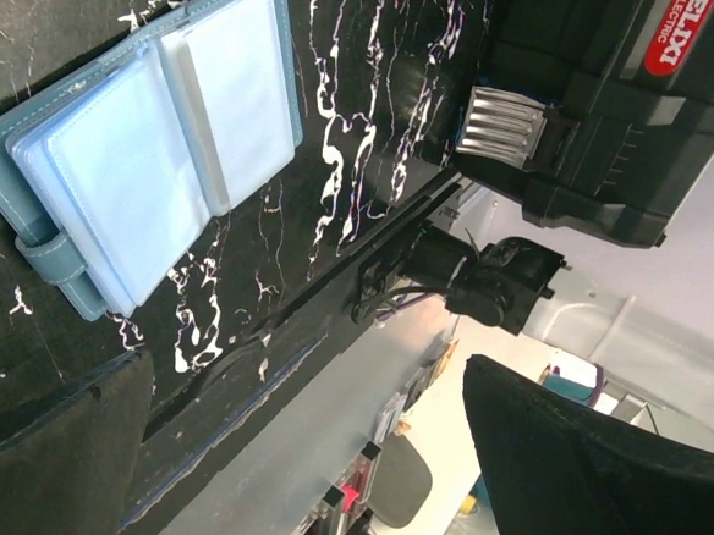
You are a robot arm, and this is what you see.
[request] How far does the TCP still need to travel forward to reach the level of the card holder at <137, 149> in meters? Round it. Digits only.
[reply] 0.10
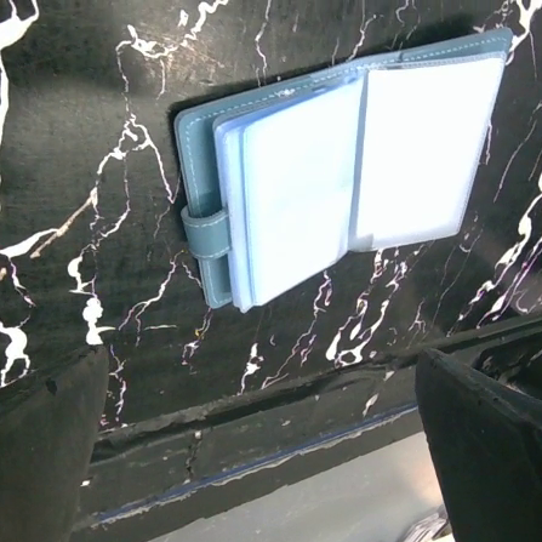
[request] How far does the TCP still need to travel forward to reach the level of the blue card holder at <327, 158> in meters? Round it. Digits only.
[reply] 0.11
